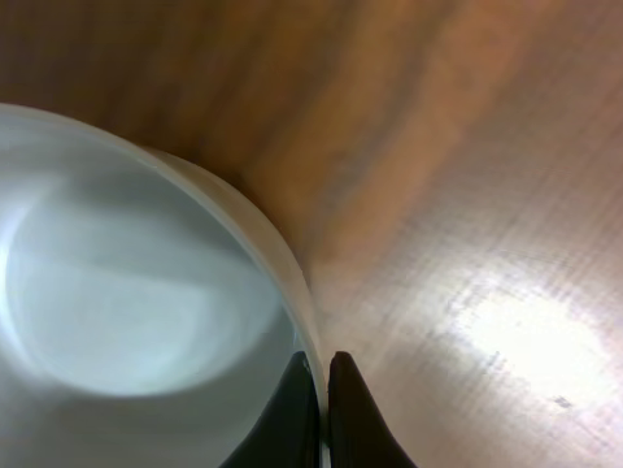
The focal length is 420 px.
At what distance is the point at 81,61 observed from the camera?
10.2 cm

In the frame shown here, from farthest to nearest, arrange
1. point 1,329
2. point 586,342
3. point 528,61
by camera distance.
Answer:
1. point 1,329
2. point 586,342
3. point 528,61

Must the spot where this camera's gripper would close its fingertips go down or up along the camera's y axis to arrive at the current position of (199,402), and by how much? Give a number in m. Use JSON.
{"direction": "down", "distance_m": 0.025}

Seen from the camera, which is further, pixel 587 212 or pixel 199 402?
pixel 199 402

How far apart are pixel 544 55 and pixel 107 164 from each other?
12.1 centimetres

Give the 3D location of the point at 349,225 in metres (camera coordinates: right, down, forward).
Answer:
(0.010, -0.002, 0.113)

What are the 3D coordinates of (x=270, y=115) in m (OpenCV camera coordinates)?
(-0.010, -0.029, 0.104)

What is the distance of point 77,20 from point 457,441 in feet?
0.527

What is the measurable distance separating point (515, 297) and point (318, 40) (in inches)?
3.39

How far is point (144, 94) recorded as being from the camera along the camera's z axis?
0.342 feet

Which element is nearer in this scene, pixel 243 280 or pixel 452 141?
pixel 452 141

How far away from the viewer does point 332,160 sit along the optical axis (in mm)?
107

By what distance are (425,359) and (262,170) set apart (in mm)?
73

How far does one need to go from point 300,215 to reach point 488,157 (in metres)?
0.050

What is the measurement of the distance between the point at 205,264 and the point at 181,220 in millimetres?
16

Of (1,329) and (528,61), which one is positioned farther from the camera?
(1,329)

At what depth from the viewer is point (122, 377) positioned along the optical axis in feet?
0.495

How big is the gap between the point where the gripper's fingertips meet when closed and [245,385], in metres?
0.057

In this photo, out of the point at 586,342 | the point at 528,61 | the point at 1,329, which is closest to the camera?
the point at 528,61

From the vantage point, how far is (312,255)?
116 millimetres

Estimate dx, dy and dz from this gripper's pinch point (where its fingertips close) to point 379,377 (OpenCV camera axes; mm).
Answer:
(19, 10, 34)

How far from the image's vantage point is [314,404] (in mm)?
73

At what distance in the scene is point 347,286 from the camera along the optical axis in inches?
4.67

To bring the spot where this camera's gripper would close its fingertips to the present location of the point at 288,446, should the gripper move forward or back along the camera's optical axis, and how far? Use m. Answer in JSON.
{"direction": "back", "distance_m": 0.038}

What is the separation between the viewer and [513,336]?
0.121m

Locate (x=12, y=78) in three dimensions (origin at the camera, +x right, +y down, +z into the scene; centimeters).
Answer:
(-7.4, -3.8, 10.5)

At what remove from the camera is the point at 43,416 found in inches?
5.92
